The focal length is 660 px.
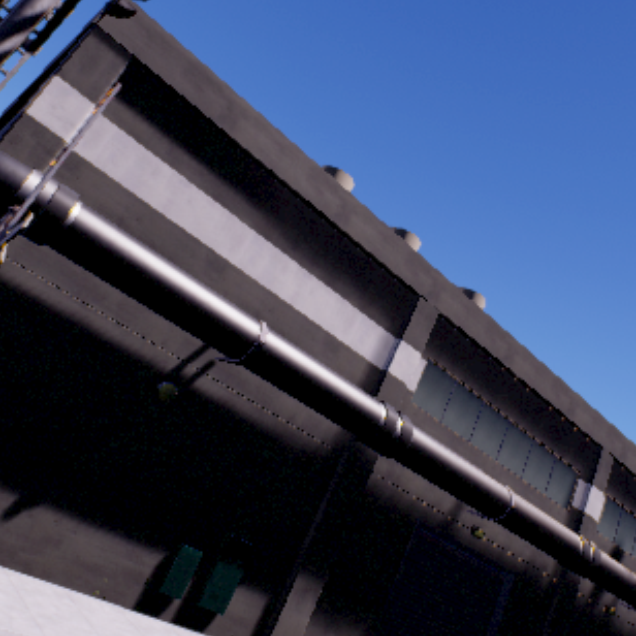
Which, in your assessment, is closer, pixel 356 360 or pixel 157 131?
pixel 157 131

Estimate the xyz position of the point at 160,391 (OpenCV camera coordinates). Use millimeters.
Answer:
(-3382, 1484, 15200)

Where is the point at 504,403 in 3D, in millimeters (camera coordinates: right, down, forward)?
(6310, 2724, 21995)

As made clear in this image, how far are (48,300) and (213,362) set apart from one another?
3.91 meters

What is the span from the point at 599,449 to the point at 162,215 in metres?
18.7

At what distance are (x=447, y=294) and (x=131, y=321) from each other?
31.0 feet

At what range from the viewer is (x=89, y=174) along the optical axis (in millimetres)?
14245

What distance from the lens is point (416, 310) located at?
63.3 feet

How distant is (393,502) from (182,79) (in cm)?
1267

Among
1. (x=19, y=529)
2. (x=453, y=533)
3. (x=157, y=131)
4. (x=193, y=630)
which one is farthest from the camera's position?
(x=453, y=533)

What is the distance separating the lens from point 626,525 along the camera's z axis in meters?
26.5

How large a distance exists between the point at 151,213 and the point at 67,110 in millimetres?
2745

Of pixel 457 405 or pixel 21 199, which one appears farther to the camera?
pixel 457 405

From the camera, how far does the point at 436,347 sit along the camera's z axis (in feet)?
66.1

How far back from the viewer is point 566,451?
23991 mm

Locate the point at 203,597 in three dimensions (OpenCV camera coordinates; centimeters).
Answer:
(-246, 612, 1600)

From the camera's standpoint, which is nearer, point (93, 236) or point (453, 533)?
point (93, 236)

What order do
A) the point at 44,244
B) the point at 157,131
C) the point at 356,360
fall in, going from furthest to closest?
the point at 356,360
the point at 157,131
the point at 44,244

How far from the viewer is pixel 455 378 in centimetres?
2075

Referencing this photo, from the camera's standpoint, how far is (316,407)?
16.3 m

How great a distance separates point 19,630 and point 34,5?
979cm

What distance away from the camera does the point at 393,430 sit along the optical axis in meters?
17.2

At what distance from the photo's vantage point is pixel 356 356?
18.4 meters
